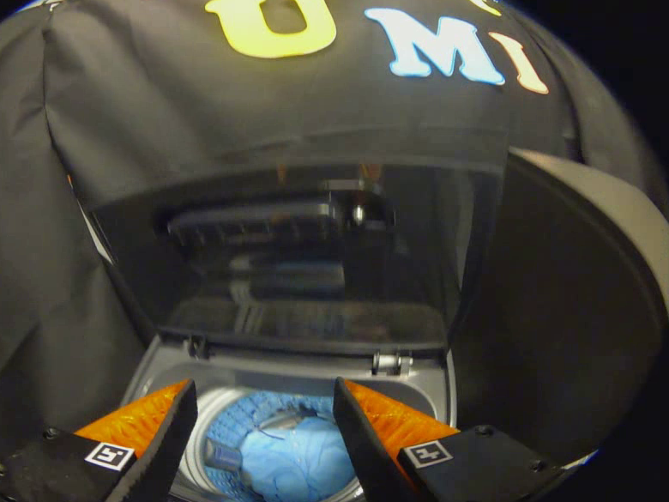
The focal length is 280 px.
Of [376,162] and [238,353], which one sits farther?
[238,353]

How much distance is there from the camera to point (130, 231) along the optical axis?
0.707ft

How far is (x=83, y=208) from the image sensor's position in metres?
0.49

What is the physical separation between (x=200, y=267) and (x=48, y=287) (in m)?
0.54

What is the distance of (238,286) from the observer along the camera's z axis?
249 mm

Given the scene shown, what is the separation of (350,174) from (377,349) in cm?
20.3

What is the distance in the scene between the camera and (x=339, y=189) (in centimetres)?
18.6

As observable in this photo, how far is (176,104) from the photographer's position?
0.51m

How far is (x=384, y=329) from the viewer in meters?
0.27

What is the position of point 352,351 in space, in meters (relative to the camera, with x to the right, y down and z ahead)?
(0.024, 0.121, 0.284)

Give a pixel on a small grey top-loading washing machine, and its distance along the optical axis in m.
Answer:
[304,367], 0.283 m

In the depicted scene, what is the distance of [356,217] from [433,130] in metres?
0.65

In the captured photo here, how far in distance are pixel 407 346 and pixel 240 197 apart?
22.7 centimetres

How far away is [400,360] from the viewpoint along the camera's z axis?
274 mm

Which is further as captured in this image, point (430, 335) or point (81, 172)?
point (81, 172)

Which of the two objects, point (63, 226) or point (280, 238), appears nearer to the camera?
point (280, 238)

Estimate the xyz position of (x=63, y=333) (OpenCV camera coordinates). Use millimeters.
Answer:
(-638, 215, 410)

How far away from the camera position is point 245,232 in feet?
0.69
